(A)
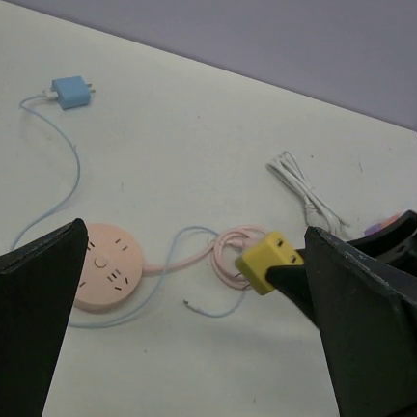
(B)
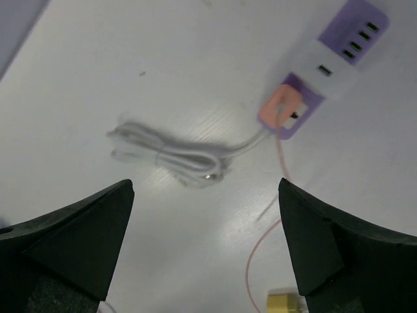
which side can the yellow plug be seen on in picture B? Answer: right
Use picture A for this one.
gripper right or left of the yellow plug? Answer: left
